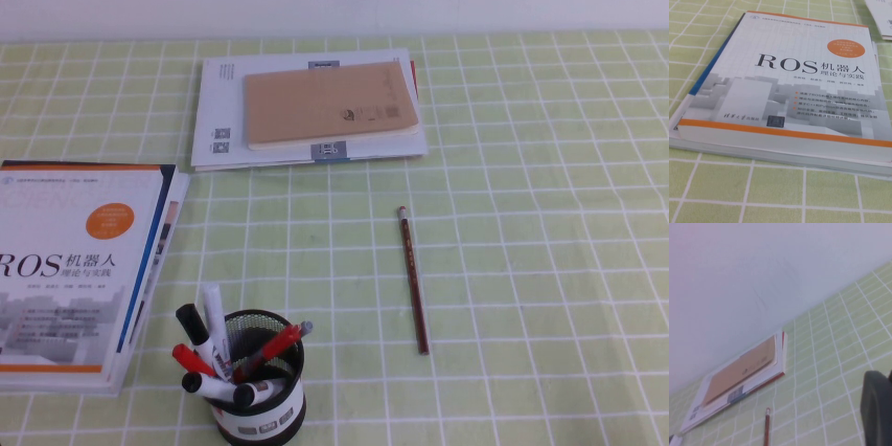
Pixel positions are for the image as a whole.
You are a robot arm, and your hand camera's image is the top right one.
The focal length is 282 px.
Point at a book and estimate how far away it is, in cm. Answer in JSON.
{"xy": [804, 84], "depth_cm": 30.0}
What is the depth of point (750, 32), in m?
0.388
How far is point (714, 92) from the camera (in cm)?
28.4
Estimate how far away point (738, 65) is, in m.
0.324
